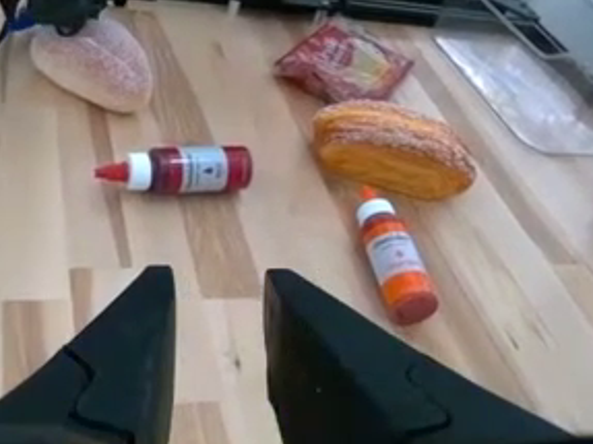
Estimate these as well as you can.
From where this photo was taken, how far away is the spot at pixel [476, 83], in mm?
roughly 799 mm
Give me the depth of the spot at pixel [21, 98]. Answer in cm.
roughly 52.4 cm
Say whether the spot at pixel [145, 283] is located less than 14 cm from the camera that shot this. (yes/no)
yes
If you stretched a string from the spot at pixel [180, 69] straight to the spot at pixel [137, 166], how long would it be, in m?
roughly 0.189 m
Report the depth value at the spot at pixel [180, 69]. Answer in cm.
roughly 63.2 cm
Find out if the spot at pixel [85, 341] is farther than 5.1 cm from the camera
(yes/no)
yes
